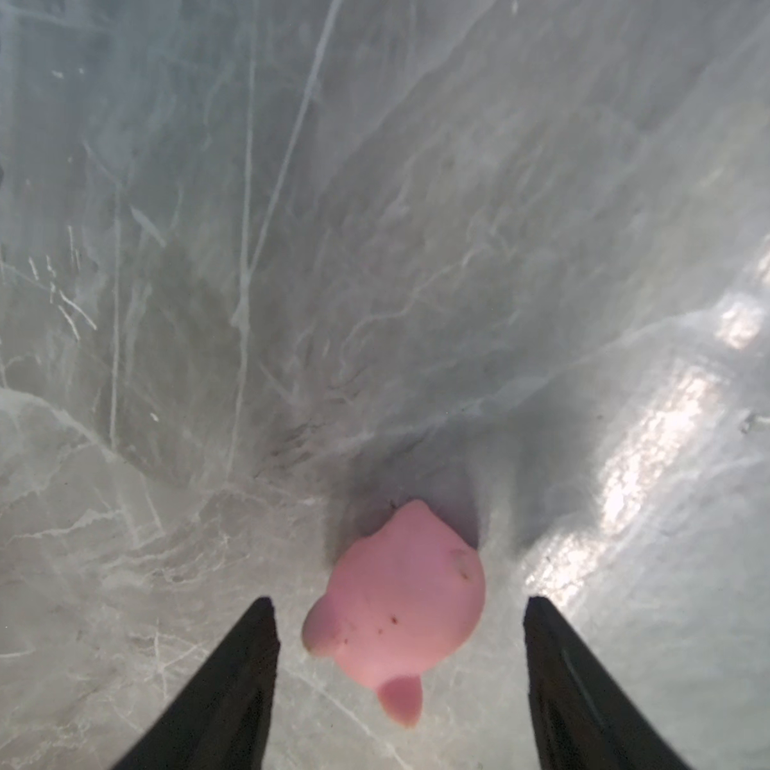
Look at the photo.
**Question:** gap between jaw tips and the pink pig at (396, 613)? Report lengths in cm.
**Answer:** 0.5 cm

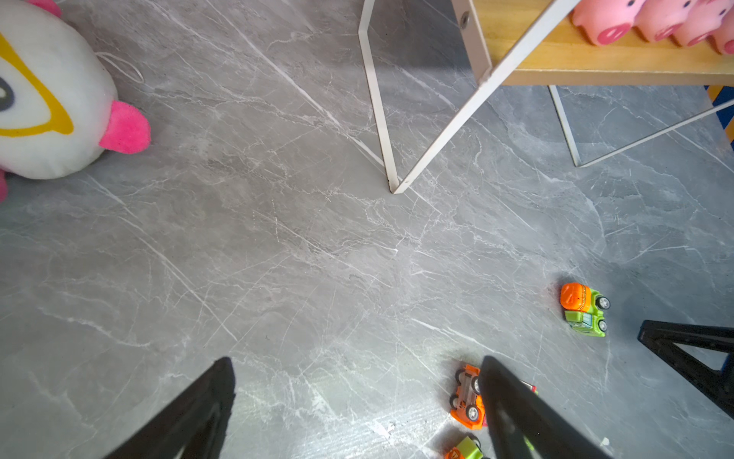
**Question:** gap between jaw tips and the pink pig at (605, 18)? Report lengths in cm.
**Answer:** 21.7 cm

